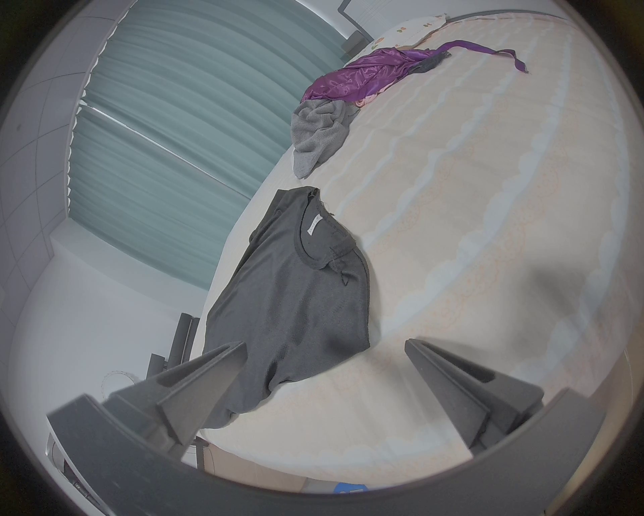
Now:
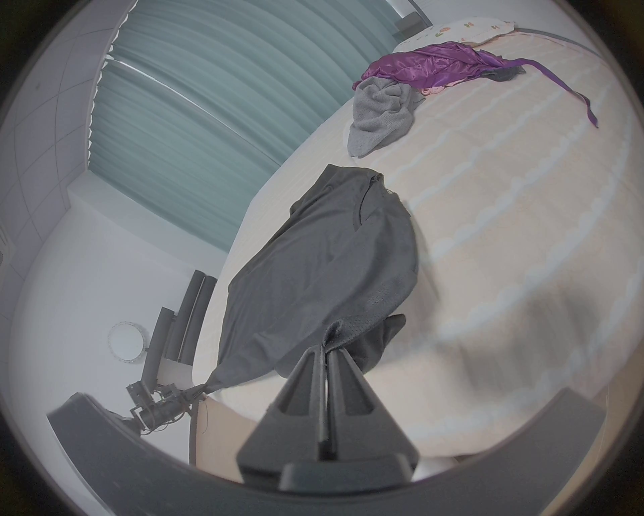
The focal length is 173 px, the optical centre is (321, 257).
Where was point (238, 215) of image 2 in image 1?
[218, 252]
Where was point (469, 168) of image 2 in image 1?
[389, 159]
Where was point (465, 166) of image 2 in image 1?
[386, 159]
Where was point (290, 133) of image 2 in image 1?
[256, 167]
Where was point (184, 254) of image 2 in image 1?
[168, 298]
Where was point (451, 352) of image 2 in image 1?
[382, 354]
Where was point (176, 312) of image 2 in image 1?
[166, 358]
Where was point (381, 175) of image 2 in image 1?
[317, 190]
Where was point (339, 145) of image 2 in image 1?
[291, 170]
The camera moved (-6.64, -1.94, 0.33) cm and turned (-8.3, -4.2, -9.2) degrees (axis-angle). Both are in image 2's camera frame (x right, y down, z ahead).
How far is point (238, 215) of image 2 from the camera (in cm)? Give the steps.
Match in image 1: (218, 252)
Lens distortion: too large to triangulate
Estimated depth ≈ 199.8 cm
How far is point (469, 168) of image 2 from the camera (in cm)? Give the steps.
Match in image 1: (389, 159)
Lens distortion: too large to triangulate
Estimated depth ≈ 16.0 cm
